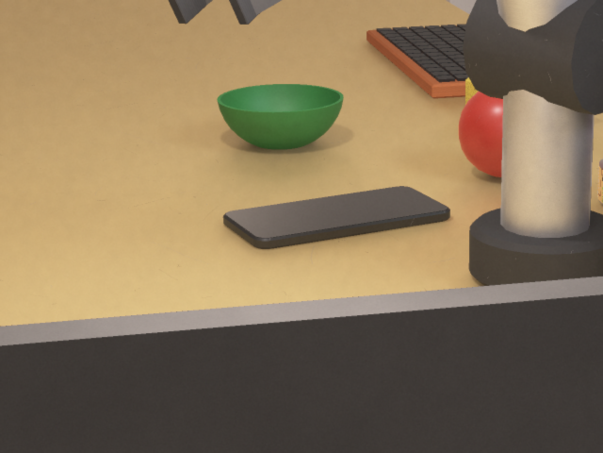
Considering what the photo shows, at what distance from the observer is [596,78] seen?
94.5cm

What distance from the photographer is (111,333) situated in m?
0.576

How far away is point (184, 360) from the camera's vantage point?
1.909ft

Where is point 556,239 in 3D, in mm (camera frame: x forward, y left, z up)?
(979, -161, -8)

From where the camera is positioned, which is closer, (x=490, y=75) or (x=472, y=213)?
(x=490, y=75)

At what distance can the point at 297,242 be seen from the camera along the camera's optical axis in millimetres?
1087

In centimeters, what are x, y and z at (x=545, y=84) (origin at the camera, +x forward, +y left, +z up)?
(94.1, -14.8, 8.6)

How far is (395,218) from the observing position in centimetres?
111.6

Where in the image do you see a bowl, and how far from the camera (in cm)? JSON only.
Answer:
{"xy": [281, 124], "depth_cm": 130.2}

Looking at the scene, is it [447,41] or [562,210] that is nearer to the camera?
[562,210]

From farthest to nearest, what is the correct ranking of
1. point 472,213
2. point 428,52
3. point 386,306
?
point 428,52 → point 472,213 → point 386,306

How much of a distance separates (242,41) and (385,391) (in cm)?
124.6

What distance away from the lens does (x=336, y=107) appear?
1.326 meters

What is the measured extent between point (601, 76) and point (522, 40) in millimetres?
54

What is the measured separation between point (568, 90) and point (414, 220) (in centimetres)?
22.0

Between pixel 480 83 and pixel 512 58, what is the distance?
37mm

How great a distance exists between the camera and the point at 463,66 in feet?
5.150

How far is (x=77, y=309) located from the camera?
975 millimetres
